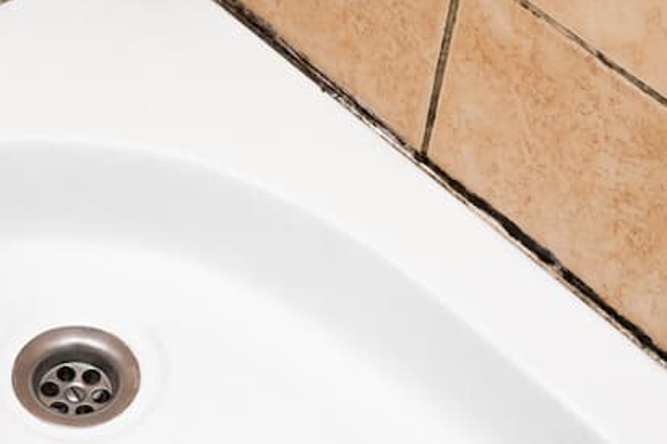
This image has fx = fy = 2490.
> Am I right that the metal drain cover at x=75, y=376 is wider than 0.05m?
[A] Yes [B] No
A
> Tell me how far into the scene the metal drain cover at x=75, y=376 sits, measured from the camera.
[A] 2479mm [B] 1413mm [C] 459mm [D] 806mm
B
